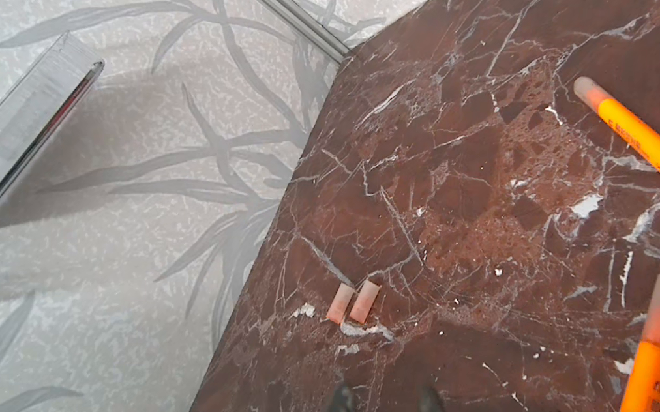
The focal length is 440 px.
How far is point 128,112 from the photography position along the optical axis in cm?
72.4

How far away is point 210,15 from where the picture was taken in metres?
0.79

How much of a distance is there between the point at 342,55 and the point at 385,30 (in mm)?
166

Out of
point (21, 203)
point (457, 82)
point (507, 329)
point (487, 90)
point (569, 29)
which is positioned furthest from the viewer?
point (21, 203)

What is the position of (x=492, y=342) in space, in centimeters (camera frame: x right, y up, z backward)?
(11.4, -8.8, -30.8)

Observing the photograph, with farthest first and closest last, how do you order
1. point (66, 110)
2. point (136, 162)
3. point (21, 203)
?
1. point (136, 162)
2. point (21, 203)
3. point (66, 110)

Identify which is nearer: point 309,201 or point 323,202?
point 323,202

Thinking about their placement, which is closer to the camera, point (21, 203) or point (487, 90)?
point (487, 90)

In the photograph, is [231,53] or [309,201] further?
[231,53]

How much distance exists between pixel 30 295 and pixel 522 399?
0.64 meters

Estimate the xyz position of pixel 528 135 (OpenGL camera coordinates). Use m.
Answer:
(0.172, 0.057, -0.359)

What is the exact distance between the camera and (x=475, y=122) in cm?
42.6

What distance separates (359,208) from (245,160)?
13.35 inches

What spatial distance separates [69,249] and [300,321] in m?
0.37

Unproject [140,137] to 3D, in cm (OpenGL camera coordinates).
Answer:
(-29.6, 10.6, -73.0)

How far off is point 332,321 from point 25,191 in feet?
1.55

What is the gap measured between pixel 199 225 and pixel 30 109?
11.27 inches

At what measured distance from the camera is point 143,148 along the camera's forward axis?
73.3 cm

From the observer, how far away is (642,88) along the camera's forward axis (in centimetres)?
28.6

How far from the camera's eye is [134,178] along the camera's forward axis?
72.4 cm

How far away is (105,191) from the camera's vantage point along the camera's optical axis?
706 millimetres

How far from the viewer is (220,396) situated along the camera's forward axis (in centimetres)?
62.1

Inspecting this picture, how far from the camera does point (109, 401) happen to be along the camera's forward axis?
2.292 feet
